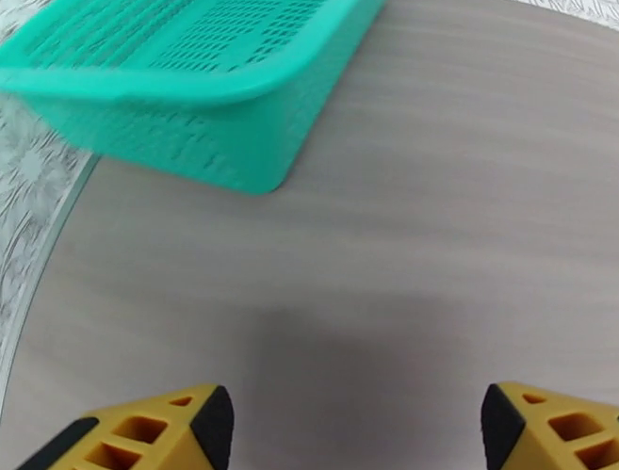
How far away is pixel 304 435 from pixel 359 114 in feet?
0.663

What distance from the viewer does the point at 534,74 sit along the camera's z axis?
28.8 centimetres

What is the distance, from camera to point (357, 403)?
0.520 feet

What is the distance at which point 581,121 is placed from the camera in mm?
251

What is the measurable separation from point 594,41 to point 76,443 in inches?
21.97

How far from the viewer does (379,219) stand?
211mm

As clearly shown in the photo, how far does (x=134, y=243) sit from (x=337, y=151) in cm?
13.5

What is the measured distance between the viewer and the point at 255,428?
15.5cm

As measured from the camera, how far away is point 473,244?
19.8 centimetres

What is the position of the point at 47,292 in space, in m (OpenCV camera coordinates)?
(-0.162, 0.036, 0.198)

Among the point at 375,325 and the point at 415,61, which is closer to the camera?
the point at 375,325

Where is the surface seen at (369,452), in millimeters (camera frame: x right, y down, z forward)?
(23, 91, 146)

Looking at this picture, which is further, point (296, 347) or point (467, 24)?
point (467, 24)

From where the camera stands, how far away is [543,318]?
0.170m

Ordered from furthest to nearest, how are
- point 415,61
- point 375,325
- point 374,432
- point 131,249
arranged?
point 415,61
point 131,249
point 375,325
point 374,432

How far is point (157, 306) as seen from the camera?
191 millimetres

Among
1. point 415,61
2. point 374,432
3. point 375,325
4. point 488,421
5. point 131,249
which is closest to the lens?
point 488,421

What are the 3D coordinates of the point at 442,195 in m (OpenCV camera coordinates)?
(0.076, -0.022, 0.217)

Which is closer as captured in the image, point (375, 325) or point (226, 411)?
point (226, 411)

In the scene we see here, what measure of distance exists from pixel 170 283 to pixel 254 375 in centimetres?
6.7

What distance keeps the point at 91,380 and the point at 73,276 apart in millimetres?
67

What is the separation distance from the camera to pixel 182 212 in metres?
0.223
